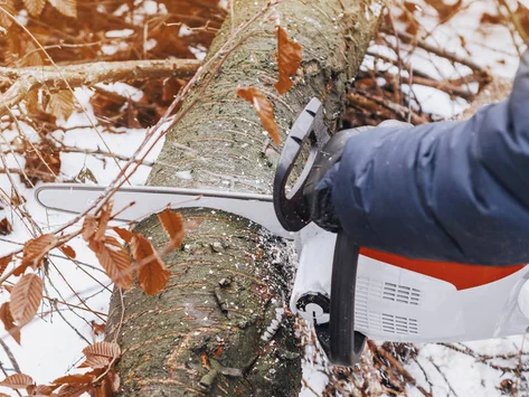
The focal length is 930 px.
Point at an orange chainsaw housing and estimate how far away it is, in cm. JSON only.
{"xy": [446, 270], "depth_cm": 99.8}
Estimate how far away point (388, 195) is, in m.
0.907
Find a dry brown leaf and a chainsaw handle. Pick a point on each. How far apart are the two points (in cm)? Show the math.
Dry brown leaf: pixel (286, 60), depth: about 102.1 cm
Chainsaw handle: pixel (343, 304), depth: about 100.6 cm
Gap in the image plane: about 27.4 cm
Depth gap = 102.1 - 100.6 = 1.5 cm
Distance = sqrt(gap in the image plane^2 + depth gap^2) = sqrt(27.4^2 + 1.5^2) = 27.4 cm
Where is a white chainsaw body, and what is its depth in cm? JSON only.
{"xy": [423, 300], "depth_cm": 102.1}
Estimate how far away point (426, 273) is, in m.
1.008
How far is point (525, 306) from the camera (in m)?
1.014
